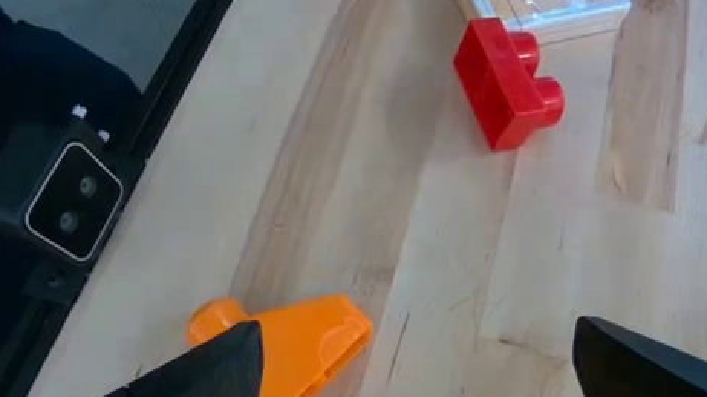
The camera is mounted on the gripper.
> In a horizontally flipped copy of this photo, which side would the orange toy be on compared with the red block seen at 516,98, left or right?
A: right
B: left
A: right
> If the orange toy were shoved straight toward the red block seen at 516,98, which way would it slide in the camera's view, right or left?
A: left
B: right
B: right
